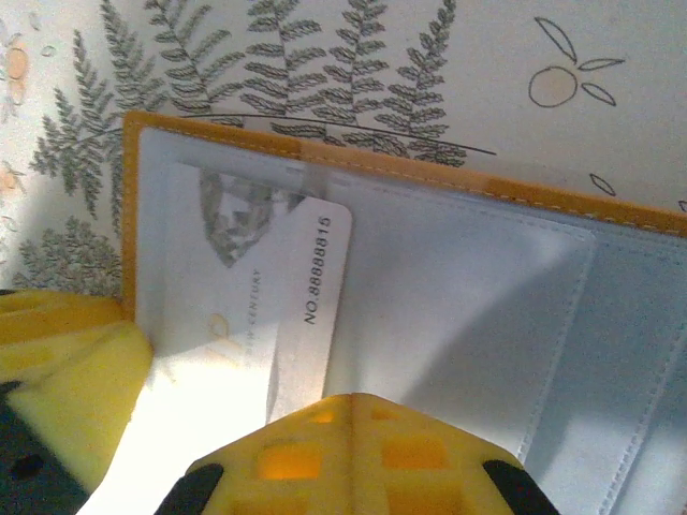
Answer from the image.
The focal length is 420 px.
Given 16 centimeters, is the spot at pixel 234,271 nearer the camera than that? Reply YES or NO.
YES

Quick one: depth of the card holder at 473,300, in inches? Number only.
3.5

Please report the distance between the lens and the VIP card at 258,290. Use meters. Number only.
0.109

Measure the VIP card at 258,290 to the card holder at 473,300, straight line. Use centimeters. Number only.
5.4

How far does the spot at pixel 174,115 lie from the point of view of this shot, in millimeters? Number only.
123

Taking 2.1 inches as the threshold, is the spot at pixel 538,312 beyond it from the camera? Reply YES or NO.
YES

